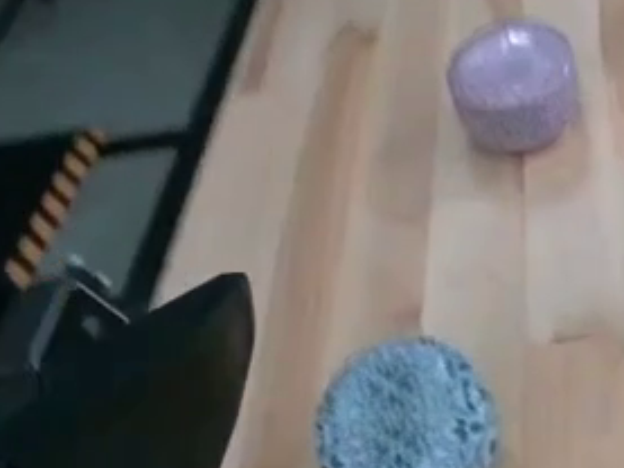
(1) Find the depth of the point at <595, 406>. In cm, please.
Solution: 26.4
(2) What depth does the camera see the point at <224, 43> at in cm?
Solution: 51.3
(3) Need depth of the point at <584, 88> from the camera. In cm, please.
Solution: 35.9
(4) Next, the distance between the point at <194, 415> and the point at <595, 406>. In cm, please.
Solution: 21.2
